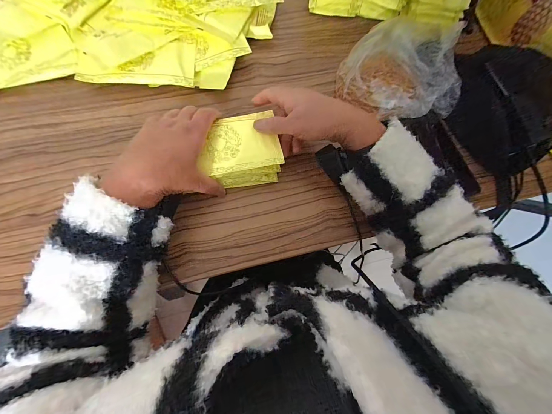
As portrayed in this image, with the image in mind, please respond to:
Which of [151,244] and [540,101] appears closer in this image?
[151,244]

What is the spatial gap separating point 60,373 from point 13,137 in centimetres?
35.3

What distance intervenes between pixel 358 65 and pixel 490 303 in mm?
364

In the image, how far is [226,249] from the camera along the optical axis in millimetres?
341

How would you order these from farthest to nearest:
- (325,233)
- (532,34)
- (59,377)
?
(532,34) → (325,233) → (59,377)

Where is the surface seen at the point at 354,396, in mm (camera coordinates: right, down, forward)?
(41, 99, 126)

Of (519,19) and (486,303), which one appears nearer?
(486,303)

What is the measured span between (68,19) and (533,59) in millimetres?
740

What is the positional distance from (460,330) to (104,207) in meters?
0.30

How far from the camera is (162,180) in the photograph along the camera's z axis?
0.838 ft

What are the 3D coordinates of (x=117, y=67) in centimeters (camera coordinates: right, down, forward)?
(-24.5, -21.5, 37.1)

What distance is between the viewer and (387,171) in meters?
0.28

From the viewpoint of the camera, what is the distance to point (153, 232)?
0.839 feet

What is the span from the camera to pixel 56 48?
0.37 meters

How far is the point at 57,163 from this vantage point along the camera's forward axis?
1.166 ft

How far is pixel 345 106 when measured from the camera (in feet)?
0.95

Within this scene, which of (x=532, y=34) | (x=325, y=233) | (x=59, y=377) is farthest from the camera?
(x=532, y=34)

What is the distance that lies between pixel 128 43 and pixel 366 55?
1.242 ft

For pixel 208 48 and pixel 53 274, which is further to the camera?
pixel 208 48

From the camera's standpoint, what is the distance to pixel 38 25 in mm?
369

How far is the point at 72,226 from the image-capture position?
222 mm

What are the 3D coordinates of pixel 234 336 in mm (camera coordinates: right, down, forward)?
(-24, 76, 140)

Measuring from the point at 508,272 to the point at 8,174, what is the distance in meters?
0.62
